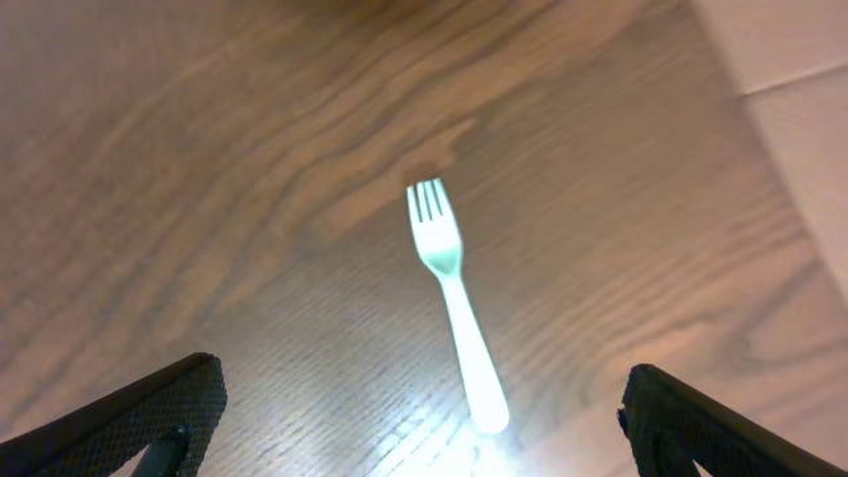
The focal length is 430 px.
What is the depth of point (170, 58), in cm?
23.5
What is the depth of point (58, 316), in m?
0.242
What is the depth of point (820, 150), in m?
0.274
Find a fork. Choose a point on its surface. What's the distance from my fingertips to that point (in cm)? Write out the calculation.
Where the fingertips would meet: pixel (419, 394), depth ≈ 9.5 cm
Fork: pixel (437, 237), depth ≈ 25.0 cm
Forward = object depth - fingertip depth = 25.0 - 9.5 = 15.5 cm
Right of the fingertips ≈ 1.0 cm
Down from the fingertips ≈ -3.4 cm
Straight-line distance = √(forward² + right² + down²) = √(15.5² + 1.0² + (-3.4)²) = 15.9 cm
